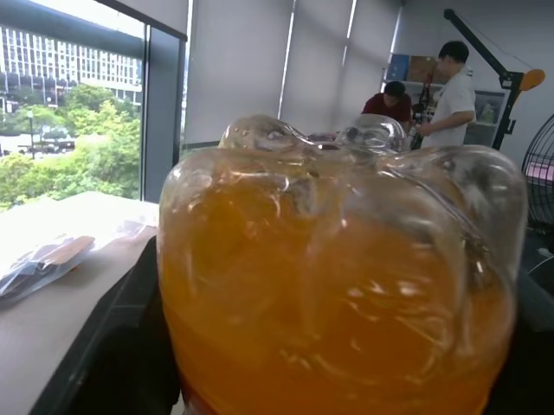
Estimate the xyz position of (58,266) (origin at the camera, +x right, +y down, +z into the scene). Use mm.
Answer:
(-333, 88, 515)

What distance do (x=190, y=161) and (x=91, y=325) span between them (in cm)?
3.6

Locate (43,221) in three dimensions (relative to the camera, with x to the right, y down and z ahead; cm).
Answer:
(-47.5, 2.6, 68.7)

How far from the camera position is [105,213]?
0.765m

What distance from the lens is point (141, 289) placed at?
2.44 inches

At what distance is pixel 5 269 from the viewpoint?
0.482 m

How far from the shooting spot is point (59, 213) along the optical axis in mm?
733

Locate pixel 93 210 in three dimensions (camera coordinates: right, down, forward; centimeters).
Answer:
(-42.0, 0.4, 77.9)

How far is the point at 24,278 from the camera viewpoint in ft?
1.548

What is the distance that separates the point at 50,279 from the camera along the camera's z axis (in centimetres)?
49.9

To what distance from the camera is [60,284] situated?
1.620ft

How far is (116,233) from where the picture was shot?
0.681 meters

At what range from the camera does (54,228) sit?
2.169 ft
